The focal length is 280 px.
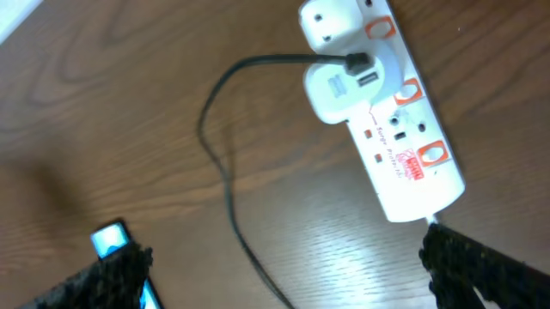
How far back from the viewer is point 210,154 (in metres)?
0.329

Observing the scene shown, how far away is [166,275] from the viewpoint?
0.390m

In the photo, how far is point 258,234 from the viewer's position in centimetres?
32.4

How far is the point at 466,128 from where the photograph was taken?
9.20 inches

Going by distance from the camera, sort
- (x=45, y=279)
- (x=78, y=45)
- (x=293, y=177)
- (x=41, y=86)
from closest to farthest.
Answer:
(x=293, y=177) → (x=78, y=45) → (x=41, y=86) → (x=45, y=279)

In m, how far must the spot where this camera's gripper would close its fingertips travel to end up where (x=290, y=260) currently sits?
0.237

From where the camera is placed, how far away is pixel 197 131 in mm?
331

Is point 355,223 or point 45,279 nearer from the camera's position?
point 355,223

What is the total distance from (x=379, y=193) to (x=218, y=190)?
0.182 metres

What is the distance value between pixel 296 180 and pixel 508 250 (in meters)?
0.195

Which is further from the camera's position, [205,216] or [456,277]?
[205,216]

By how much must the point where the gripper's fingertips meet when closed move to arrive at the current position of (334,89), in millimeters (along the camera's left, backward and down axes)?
(-47, -115, -83)

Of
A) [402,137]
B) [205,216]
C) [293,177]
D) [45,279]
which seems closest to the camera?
[402,137]

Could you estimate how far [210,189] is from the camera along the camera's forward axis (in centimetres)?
33.8

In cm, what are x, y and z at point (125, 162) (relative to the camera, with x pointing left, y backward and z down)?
(20.3, -38.3, 1.3)

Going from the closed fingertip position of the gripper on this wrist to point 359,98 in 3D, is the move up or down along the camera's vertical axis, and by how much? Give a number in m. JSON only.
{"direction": "up", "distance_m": 0.075}

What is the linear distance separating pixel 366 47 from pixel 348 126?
69 mm

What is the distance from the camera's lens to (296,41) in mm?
272

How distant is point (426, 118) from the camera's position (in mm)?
224

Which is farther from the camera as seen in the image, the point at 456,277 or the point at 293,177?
the point at 293,177

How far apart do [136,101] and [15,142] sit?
28.6 centimetres

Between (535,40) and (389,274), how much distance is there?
231mm

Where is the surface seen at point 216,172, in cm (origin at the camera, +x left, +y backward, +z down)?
(6.6, -33.1, 2.3)

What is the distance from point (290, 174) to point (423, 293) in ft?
0.564

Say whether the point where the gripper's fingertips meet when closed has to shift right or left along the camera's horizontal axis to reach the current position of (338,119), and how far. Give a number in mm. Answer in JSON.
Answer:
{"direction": "right", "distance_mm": 51}

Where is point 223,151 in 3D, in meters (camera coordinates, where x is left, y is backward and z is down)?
(0.056, -0.322, -0.002)

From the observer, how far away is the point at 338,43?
231 mm
